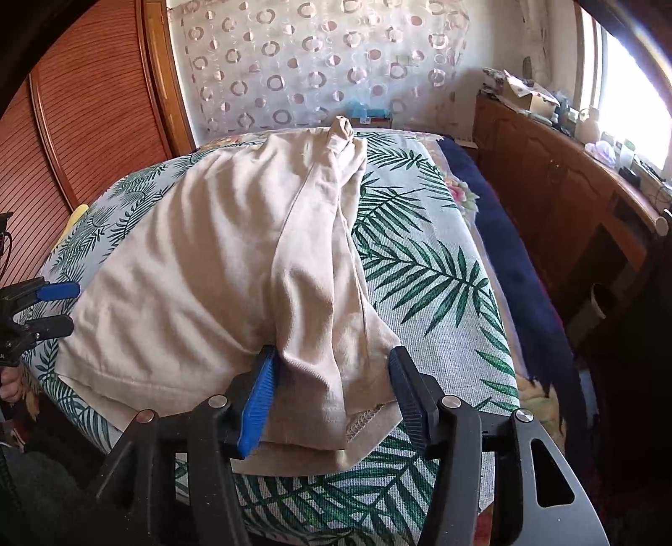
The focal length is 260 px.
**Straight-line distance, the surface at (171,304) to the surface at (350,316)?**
11.0 cm

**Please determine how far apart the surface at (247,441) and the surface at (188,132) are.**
249.9 cm

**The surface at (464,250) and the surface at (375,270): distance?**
7.3 cm

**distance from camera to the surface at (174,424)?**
6.5 cm

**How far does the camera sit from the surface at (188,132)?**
171.4 cm

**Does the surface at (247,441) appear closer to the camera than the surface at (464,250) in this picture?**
Yes

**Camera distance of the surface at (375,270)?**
17.0 cm

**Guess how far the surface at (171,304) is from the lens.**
13.9 cm

